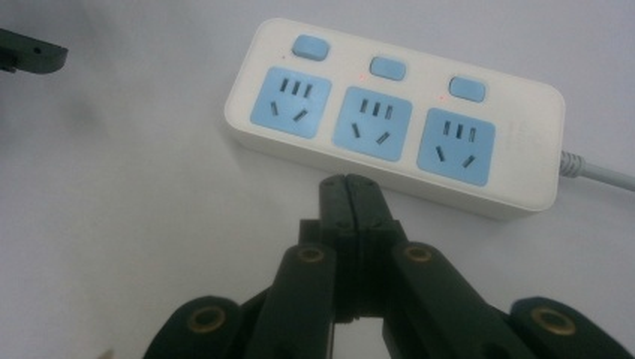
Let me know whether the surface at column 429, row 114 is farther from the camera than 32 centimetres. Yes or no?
no

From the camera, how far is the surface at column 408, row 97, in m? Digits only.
0.166

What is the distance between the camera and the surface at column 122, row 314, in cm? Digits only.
16.4

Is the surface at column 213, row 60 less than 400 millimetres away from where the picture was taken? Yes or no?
yes

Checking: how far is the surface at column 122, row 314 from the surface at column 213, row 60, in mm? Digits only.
154

